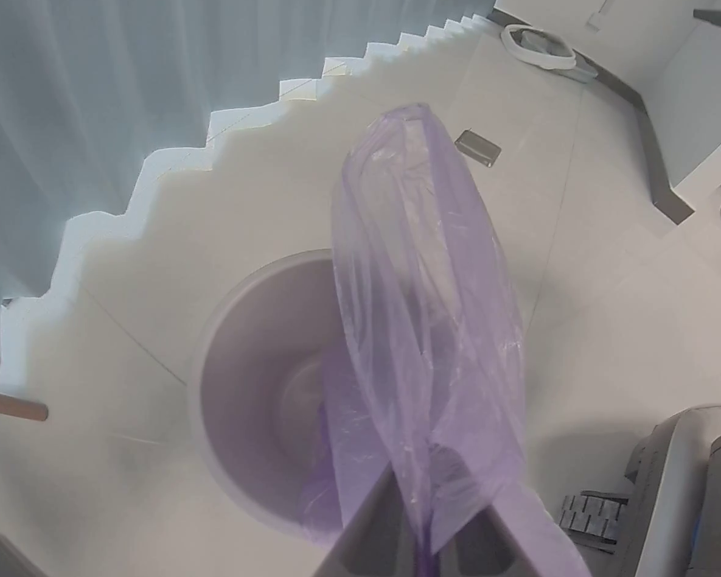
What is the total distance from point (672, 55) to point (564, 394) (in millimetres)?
1928

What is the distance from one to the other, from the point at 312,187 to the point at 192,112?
0.27 m

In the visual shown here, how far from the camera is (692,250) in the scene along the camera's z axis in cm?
70.4

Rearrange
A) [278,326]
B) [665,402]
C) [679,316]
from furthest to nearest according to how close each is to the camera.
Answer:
[679,316] → [665,402] → [278,326]

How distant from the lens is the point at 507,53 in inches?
43.58

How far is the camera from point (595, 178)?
2.538 feet

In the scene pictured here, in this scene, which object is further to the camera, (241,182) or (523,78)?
(523,78)

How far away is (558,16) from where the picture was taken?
112.1 cm

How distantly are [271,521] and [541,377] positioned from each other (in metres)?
0.49

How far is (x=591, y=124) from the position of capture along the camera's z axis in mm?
936

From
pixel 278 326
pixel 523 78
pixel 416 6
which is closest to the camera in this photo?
pixel 278 326

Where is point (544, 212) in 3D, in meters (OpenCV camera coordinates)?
(0.438, -0.189, 0.665)

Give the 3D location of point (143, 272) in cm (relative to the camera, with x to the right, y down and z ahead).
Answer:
(-37.4, -2.6, 49.7)

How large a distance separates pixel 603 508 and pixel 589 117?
136.1 cm

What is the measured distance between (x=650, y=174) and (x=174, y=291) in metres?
1.53

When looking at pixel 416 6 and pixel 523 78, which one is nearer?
pixel 416 6

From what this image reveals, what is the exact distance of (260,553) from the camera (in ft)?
1.11

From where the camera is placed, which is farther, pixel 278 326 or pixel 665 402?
pixel 665 402

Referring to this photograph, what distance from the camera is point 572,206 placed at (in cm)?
69.2

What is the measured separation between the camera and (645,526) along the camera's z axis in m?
0.20

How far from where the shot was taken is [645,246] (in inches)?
26.45

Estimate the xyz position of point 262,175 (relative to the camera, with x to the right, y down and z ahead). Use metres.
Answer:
(-0.202, -0.225, 0.616)

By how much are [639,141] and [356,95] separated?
1265 mm
